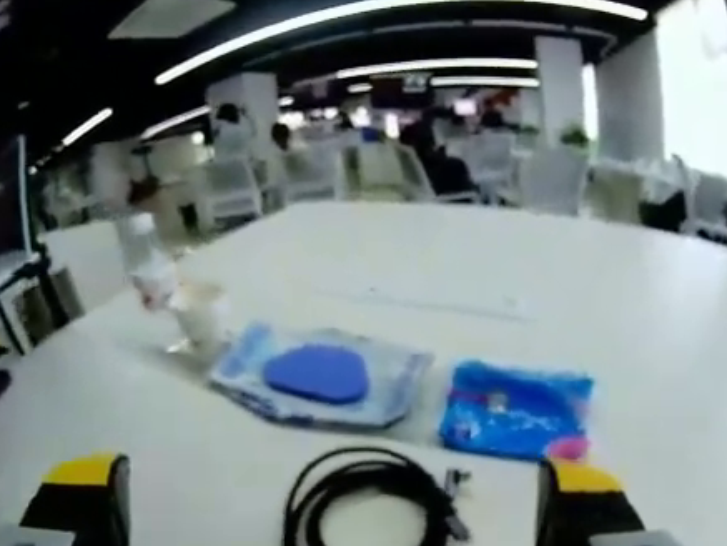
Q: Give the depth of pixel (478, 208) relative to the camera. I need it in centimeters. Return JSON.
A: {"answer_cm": 91.8}
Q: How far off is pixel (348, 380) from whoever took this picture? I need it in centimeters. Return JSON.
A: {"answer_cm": 31.9}
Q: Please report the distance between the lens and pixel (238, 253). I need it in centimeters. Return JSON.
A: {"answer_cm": 74.3}
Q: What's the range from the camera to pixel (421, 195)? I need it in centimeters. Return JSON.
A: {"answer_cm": 212.1}
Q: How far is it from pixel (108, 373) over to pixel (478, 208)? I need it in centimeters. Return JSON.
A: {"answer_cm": 90.4}
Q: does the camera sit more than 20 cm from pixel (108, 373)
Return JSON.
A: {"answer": true}
